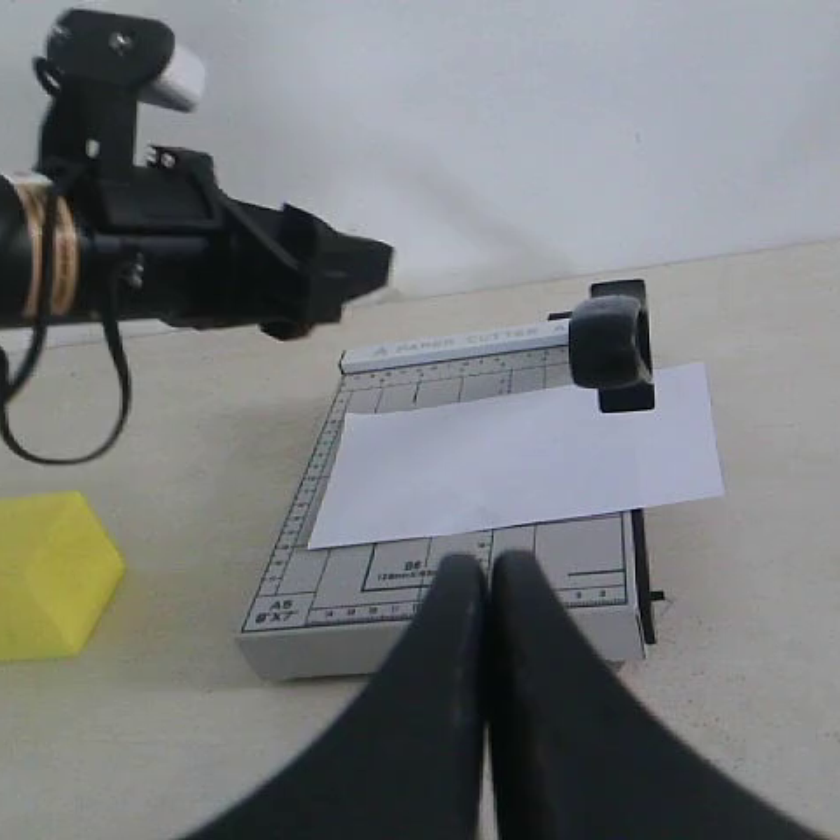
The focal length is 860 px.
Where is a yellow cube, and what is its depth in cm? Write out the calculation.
Location: (25, 581)
Edges: (20, 498), (35, 659)
Size in pixels = sqrt((35 - 20)^2 + (659 - 498)^2) = 162 px
Real size ≈ 8.5 cm
Depth = focal length * real size / size in pixels = 860 * 8.5 / 162 = 45.1 cm
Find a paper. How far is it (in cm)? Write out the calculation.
Location: (538, 455)
Edges: (328, 486), (712, 429)
Size in pixels = sqrt((712 - 328)^2 + (486 - 429)^2) = 388 px
Real size ≈ 20.4 cm
Depth = focal length * real size / size in pixels = 860 * 20.4 / 388 = 45.2 cm
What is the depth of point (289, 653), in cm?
39.1
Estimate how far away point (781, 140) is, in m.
0.602
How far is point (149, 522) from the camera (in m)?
0.537
